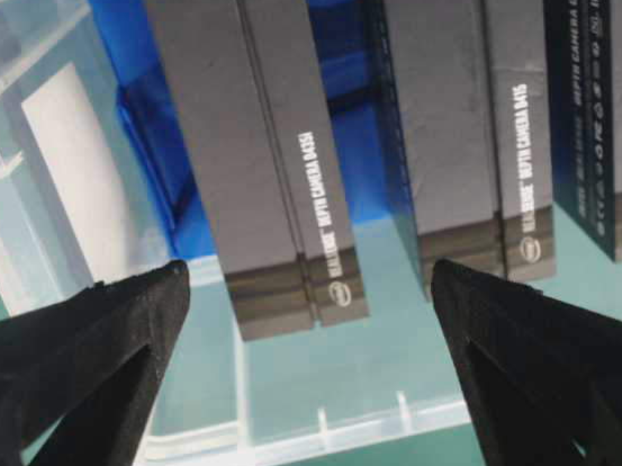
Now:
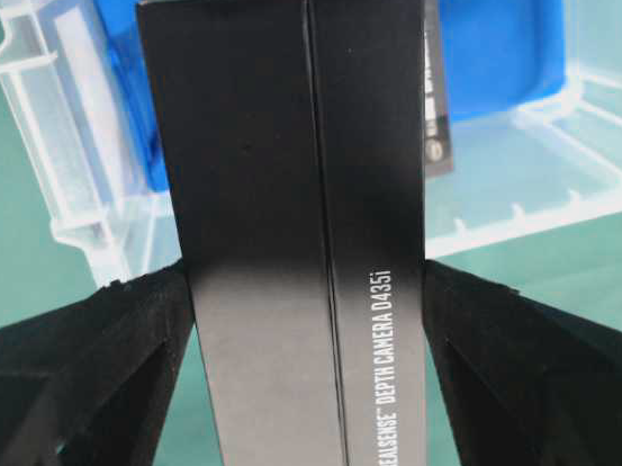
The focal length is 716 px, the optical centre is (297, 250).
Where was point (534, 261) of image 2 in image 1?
out of view
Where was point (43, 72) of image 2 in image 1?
[1, 184]
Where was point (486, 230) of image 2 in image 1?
hidden
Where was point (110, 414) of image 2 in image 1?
on the gripper
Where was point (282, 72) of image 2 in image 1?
out of view
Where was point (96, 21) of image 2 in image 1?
[100, 72]
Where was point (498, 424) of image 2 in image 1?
on the gripper
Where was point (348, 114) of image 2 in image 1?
out of view
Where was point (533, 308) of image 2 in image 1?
on the gripper
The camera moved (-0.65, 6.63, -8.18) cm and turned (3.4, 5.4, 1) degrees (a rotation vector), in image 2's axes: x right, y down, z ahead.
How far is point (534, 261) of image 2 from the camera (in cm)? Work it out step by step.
Match in image 1: out of view, so can't triangulate
Depth ≈ 55.2 cm
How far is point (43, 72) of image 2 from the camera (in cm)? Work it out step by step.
Match in image 1: (1, 184)
Lens distortion: small
Corrected for the turn = (1, 184) rotated by (-3.4, -5.4, -1) degrees = (-81, 231)
Disparity in y = 231 - 72 = 159 px
Pixels from centre = 231 - 250 = -19 px
Depth = (focal length · move down - pixels from centre · move ahead) / disparity = (716 · 6.63 - (-19) · (-8.18)) / 159 = (4747.08 - 155.42) / 159 = 4591.66 / 159 = 28.9 cm
